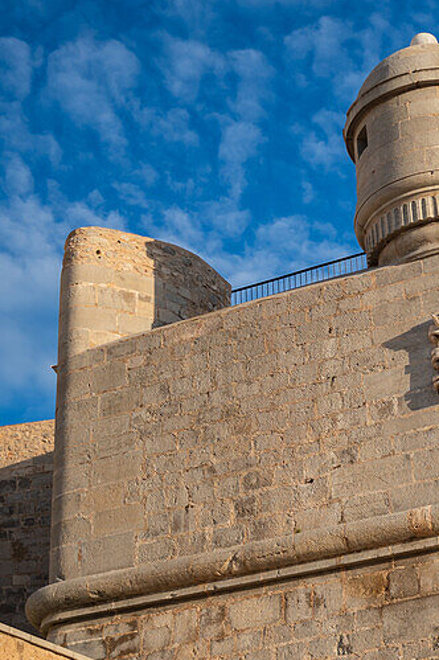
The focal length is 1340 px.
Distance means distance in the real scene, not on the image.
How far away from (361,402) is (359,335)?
62 centimetres

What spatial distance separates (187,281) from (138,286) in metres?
0.65

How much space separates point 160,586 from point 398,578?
6.48 feet

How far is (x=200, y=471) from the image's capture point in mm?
10728

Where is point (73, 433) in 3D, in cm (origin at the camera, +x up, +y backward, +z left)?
(-90, -1170, 127)

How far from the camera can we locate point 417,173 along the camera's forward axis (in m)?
11.3

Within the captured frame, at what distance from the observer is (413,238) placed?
11.1 metres

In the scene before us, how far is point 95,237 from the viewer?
12.8m

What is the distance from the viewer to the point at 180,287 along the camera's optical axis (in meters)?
13.0

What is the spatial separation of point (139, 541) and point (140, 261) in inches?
124

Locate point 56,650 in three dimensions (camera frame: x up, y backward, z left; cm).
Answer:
(-236, -990, 120)

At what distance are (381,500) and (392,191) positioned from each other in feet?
9.50

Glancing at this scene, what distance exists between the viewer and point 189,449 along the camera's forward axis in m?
10.9

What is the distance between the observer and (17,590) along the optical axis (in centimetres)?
1492

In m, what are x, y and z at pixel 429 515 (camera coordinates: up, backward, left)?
(-1.30, -9.38, -1.47)

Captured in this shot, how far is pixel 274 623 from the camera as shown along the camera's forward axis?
385 inches

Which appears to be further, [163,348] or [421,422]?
[163,348]

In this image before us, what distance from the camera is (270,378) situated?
10.8 metres

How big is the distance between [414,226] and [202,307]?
9.22ft
